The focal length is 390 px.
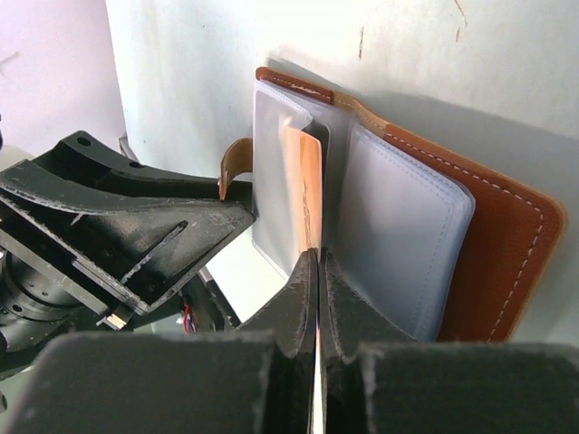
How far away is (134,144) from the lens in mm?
550

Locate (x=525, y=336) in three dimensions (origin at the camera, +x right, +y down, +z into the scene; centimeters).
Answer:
(6.8, 3.4, 10.6)

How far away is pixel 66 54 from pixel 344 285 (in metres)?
0.585

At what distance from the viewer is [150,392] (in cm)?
3.1

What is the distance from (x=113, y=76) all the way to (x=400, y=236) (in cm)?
58.5

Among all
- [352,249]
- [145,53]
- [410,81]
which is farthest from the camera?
[145,53]

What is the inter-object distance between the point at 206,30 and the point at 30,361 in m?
0.263

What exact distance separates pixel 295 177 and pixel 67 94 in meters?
0.537

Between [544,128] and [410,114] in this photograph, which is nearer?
[544,128]

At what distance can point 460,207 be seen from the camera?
9.8cm

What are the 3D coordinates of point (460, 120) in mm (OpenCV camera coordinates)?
(50, -28, 109)

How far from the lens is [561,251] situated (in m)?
0.092

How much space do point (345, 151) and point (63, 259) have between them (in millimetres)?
169

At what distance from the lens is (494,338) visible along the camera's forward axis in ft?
0.347

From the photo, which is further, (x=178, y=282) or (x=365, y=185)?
(x=178, y=282)

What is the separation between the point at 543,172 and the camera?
92 mm

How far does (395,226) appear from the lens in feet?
0.396

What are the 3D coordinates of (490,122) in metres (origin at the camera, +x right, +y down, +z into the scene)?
(0.055, -0.026, 0.101)

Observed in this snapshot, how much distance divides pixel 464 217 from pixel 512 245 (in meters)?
0.014

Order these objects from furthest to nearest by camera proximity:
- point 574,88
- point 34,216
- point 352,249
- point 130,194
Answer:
point 130,194 > point 34,216 > point 352,249 > point 574,88

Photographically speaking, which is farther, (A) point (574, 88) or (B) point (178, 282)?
(B) point (178, 282)

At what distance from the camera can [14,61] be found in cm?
52.2

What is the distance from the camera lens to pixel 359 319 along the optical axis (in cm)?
8.3
